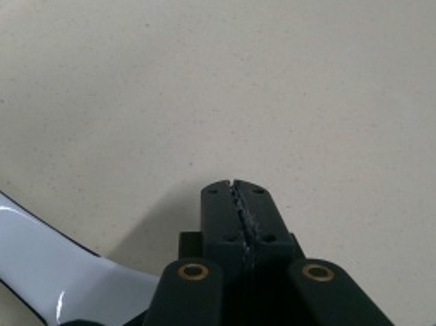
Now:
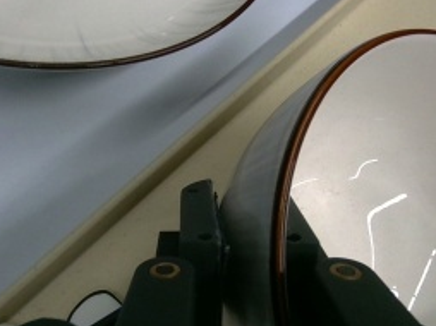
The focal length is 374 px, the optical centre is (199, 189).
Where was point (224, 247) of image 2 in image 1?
on the gripper
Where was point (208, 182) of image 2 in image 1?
on the gripper
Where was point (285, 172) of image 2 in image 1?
moved
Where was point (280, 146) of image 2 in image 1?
moved
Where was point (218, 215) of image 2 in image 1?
on the gripper
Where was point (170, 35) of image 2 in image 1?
out of view
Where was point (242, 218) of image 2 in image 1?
on the gripper
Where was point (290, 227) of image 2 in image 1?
on the gripper
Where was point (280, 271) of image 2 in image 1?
on the gripper
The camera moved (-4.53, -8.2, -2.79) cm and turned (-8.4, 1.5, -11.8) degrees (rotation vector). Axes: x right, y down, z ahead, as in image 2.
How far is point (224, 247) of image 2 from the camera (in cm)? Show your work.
In image 1: it moves with the camera, so can't triangulate
Depth by eye ≈ 7.8 cm
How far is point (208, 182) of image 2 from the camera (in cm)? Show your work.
In image 1: it moves with the camera, so can't triangulate
Depth by eye ≈ 10.2 cm
